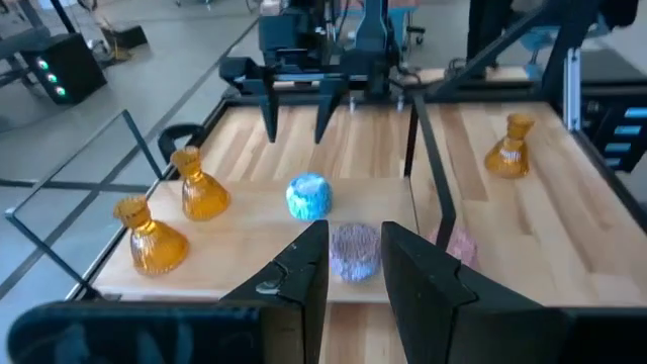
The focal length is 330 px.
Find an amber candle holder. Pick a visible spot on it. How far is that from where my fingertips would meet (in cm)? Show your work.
Where the fingertips would meet: at (356, 242), depth ≈ 11.0 cm
Amber candle holder: at (158, 244), depth ≈ 39.2 cm
Forward = object depth − fingertip depth = 39.2 − 11.0 = 28.2 cm
Right of the fingertips ≈ -21.2 cm
Down from the fingertips ≈ 5.2 cm
Total distance = √(forward² + right² + down²) = √(28.2² + (-21.2)² + 5.2²) = 35.7 cm
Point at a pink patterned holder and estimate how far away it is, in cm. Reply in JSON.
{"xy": [461, 249], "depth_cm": 40.0}
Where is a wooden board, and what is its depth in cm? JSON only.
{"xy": [549, 222], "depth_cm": 46.4}
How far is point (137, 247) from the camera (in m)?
0.39
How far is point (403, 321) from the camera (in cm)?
8.5
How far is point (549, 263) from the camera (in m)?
0.42
